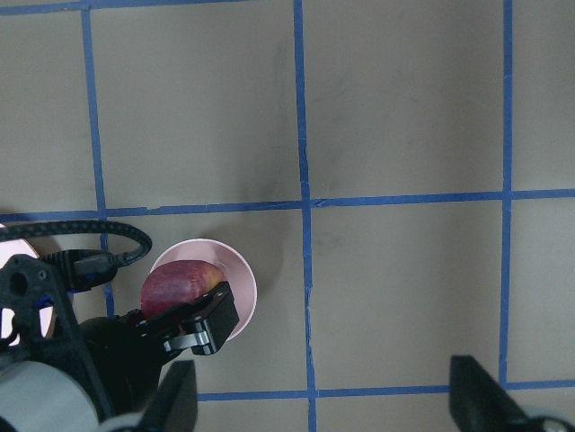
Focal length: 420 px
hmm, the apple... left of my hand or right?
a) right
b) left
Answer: b)
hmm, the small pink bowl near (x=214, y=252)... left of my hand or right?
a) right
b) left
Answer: b)
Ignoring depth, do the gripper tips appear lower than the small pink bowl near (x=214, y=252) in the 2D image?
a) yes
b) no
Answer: a)
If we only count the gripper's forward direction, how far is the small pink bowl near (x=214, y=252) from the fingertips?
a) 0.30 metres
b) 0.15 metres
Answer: a)
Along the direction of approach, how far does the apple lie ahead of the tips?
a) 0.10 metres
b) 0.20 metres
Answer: b)
